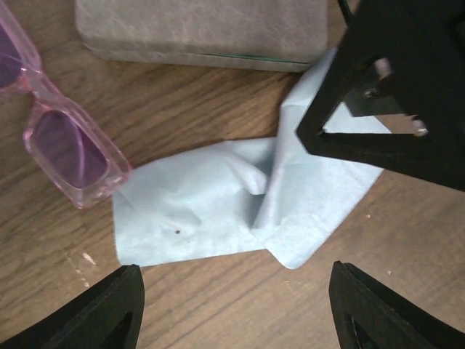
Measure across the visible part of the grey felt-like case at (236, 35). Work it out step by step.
Actual size ≈ 15.7 cm
Opposite edges: (81, 35), (327, 35)
Size in pixels = 327 − 81 = 246 px
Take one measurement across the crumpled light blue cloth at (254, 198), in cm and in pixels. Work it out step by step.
Actual size ≈ 11.1 cm
Opposite edges: (220, 142), (296, 267)
Size in pixels = √((296 − 220)² + (267 − 142)²) = 146 px
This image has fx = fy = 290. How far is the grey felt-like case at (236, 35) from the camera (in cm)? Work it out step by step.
Distance from the camera = focal length × actual size ÷ size in pixels = 290 × 15.7 ÷ 246 = 18.5 cm
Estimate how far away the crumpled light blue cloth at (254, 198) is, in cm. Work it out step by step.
Distance from the camera = focal length × actual size ÷ size in pixels = 290 × 11.1 ÷ 146 = 22.0 cm
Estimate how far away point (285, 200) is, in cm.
21.5
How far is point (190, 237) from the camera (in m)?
0.205
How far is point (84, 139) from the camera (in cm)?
17.7
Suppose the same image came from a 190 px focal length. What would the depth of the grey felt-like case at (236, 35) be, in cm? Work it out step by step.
Distance from the camera = focal length × actual size ÷ size in pixels = 190 × 15.7 ÷ 246 = 12.1 cm
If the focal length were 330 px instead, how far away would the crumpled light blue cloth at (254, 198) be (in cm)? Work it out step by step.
Distance from the camera = focal length × actual size ÷ size in pixels = 330 × 11.1 ÷ 146 = 25.1 cm
